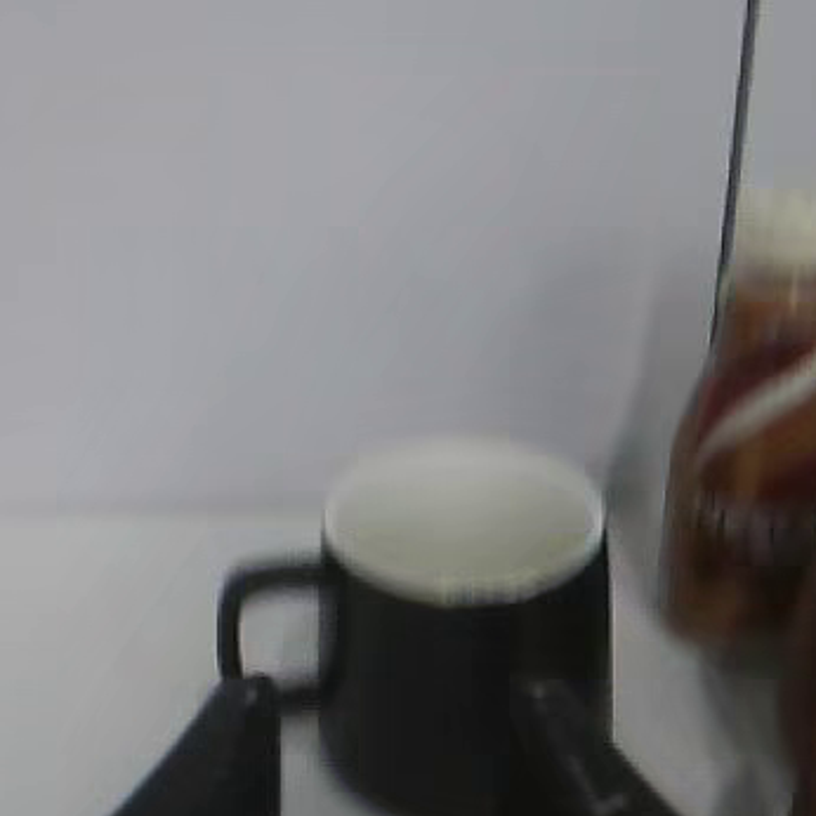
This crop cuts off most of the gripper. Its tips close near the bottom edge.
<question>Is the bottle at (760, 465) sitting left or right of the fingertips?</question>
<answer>Right.</answer>
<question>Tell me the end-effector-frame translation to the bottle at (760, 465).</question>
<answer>12.1 cm right, then 5.8 cm down, then 23.7 cm forward.</answer>
